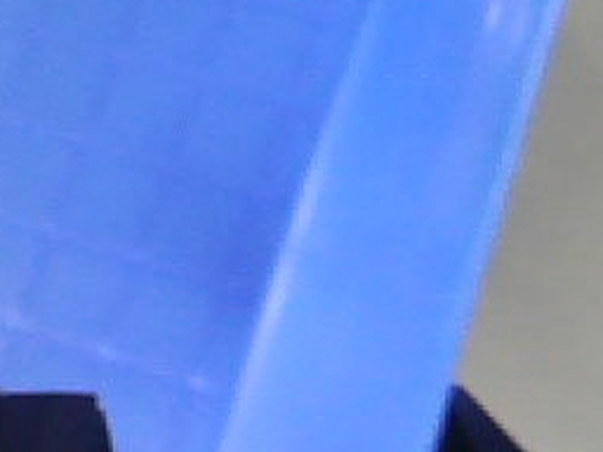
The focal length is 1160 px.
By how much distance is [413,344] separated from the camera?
96 mm

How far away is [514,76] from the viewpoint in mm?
113

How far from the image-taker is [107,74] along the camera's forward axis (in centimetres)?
25.8

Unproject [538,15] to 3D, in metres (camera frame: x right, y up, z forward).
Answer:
(0.023, 0.021, 0.116)

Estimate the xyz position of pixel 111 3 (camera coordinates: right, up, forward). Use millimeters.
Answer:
(-43, 51, 261)

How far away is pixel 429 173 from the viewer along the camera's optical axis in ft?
0.349

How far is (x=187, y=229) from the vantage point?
253 mm

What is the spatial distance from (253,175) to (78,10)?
5.5cm

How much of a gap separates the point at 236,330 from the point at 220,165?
0.037m

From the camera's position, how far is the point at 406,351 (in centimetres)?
9.6

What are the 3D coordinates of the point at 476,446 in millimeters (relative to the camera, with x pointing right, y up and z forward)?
(14, -18, 99)

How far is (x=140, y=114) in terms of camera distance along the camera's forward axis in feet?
0.842

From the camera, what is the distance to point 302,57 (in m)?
0.263

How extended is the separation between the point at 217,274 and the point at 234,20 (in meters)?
0.058

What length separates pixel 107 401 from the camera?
0.246 m
